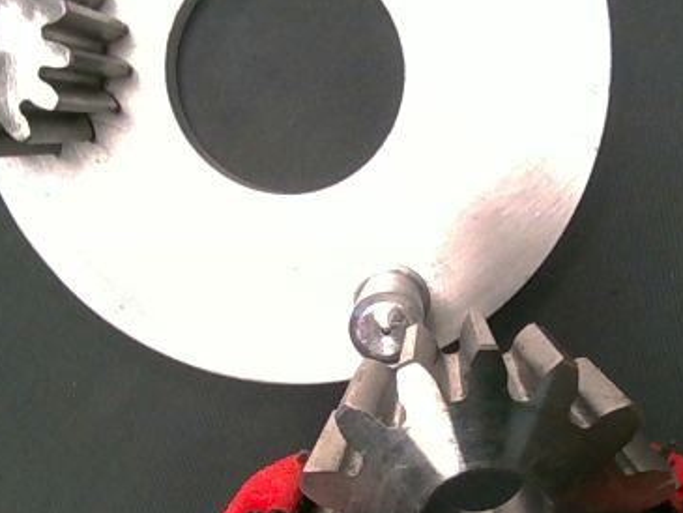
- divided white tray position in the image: divided white tray not found
